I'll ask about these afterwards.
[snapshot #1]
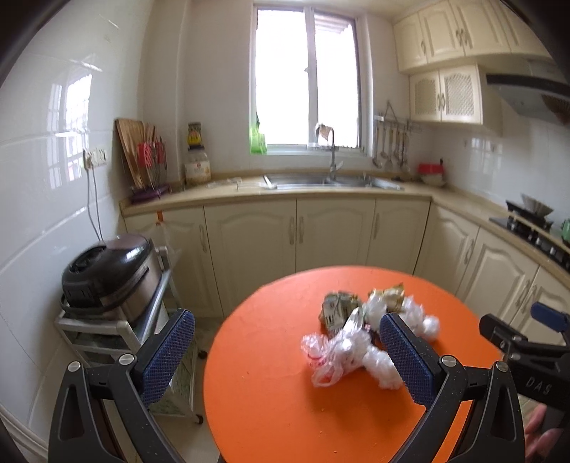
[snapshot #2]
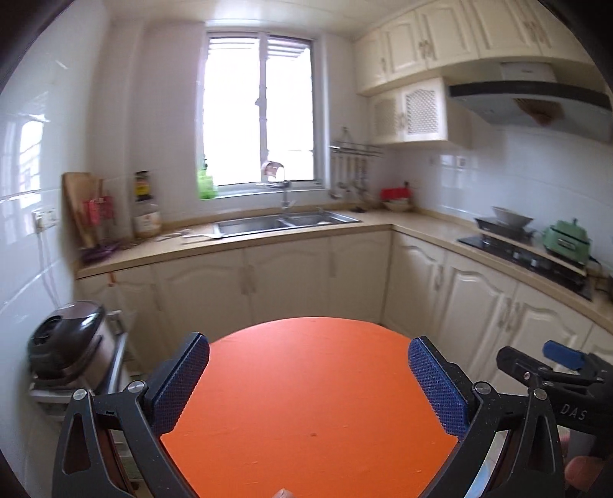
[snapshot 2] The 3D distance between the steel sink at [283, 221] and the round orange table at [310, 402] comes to 1.22 m.
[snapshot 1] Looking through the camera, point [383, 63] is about 1.40 m away.
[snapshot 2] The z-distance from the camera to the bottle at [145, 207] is 1.29 m.
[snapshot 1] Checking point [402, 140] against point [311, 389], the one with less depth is point [311, 389].
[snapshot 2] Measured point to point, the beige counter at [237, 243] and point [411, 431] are 1.08 m apart.
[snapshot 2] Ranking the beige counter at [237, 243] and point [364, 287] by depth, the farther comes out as point [364, 287].
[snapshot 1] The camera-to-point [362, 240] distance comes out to 1.39 m.
